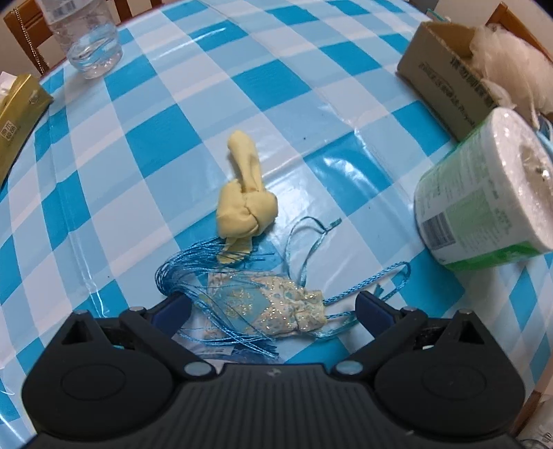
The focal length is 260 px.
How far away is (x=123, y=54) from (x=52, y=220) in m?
0.216

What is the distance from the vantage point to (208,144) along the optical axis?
0.191m

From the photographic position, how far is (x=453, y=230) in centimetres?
14.6

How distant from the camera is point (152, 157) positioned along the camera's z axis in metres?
0.186

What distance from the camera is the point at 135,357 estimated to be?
0.192ft

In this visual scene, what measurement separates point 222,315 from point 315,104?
187 mm

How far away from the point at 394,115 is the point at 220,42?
204mm

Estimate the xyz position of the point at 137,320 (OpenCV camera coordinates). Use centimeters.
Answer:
(-5.3, 3.4, 8.6)

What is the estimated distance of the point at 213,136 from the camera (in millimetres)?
193

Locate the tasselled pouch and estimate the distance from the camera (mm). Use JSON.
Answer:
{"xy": [277, 305], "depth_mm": 142}

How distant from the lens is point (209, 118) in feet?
0.649

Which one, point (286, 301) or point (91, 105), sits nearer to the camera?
point (286, 301)

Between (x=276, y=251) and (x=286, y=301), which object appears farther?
(x=276, y=251)

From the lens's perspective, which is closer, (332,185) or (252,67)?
(332,185)

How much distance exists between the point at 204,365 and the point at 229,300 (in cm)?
8.6

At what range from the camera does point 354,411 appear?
4.2 cm

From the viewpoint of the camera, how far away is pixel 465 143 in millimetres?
129

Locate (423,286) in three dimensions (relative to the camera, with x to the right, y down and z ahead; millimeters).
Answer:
(116, 42, 173)
